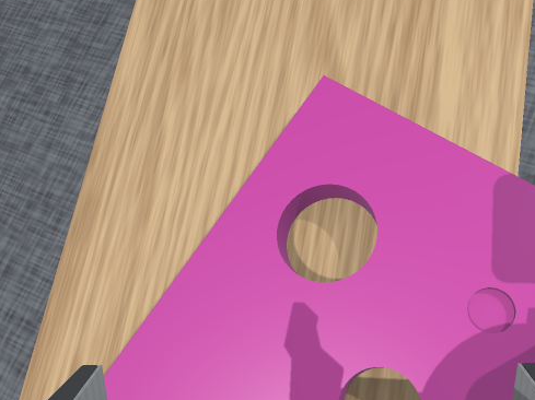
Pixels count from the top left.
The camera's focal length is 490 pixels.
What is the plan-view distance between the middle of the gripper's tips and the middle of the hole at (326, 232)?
7 cm

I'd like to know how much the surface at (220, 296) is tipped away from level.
0°

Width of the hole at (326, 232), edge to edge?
5 cm

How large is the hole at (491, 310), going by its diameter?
2 cm

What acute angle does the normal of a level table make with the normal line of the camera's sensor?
26°

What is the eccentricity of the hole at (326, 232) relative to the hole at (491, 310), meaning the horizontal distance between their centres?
8 cm

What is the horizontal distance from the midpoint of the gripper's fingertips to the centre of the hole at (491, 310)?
6 cm

